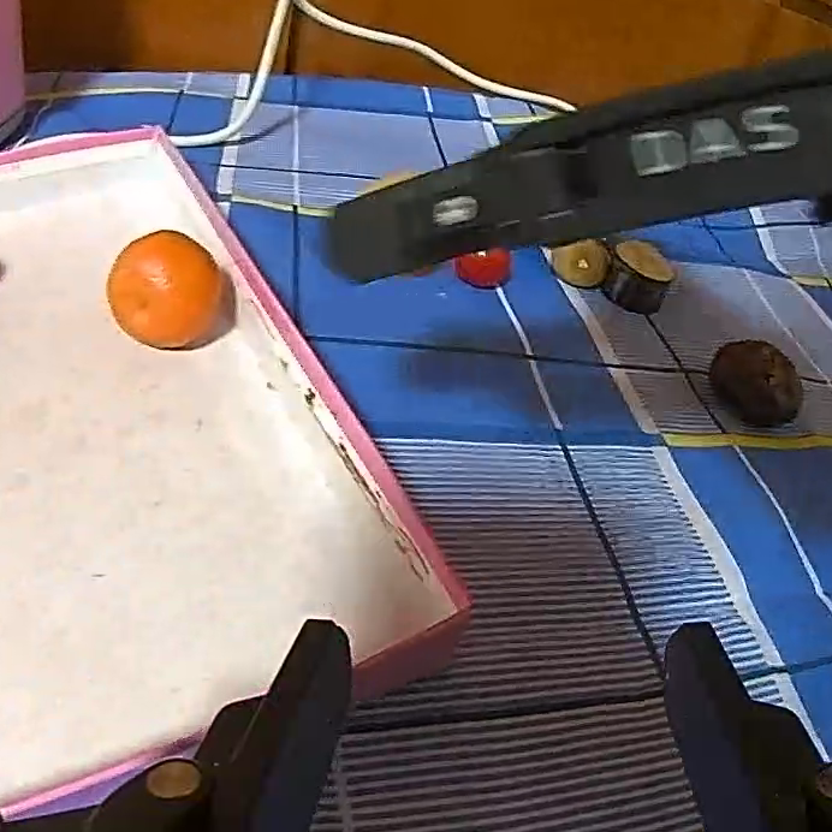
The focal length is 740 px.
Do you know how wide the dark round fruit is? Roughly is fine. Answer: 5 cm
Find which of the dark round fruit and the pink-rimmed tray lies farther from the camera. Answer: the dark round fruit
